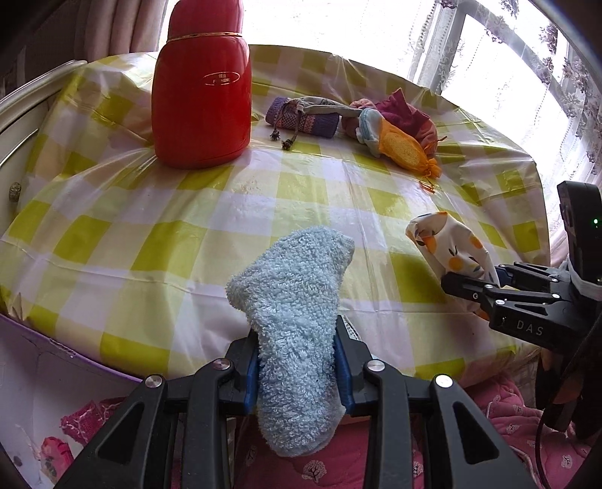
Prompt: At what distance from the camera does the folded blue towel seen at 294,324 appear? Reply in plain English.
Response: The folded blue towel seen at 294,324 is at a depth of 9.5 cm.

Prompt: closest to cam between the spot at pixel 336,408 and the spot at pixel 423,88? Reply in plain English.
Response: Looking at the spot at pixel 336,408 and the spot at pixel 423,88, what sits nearer the lens is the spot at pixel 336,408.

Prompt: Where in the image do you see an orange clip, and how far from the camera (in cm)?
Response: I can't see the orange clip here.

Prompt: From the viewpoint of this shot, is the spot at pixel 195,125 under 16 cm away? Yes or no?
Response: No

